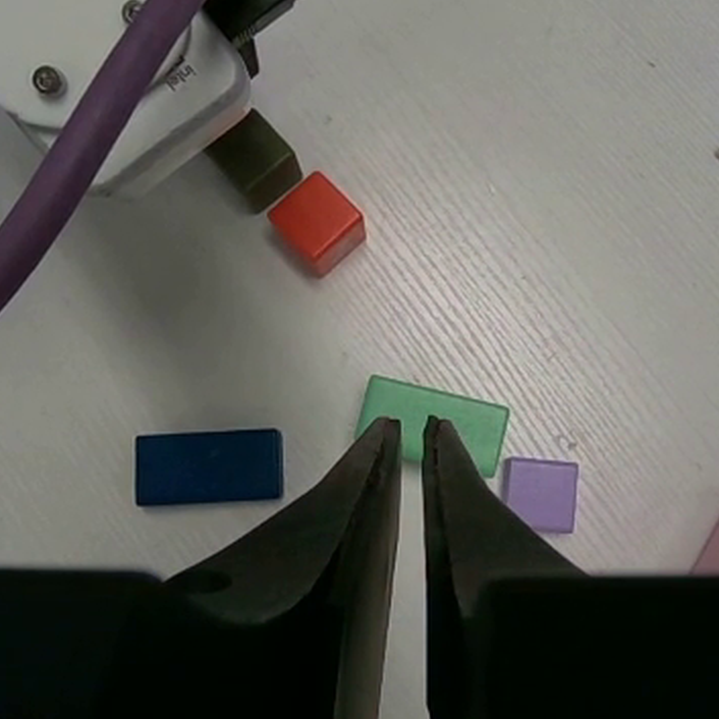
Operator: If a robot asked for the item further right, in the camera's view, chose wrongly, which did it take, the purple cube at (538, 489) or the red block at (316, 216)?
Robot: The red block
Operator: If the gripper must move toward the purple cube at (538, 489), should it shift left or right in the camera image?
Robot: Right
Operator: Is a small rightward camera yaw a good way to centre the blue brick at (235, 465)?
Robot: No
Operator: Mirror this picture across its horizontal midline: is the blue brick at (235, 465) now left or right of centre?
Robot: Left
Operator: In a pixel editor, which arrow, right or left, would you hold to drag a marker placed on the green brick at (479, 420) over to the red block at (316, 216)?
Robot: Left
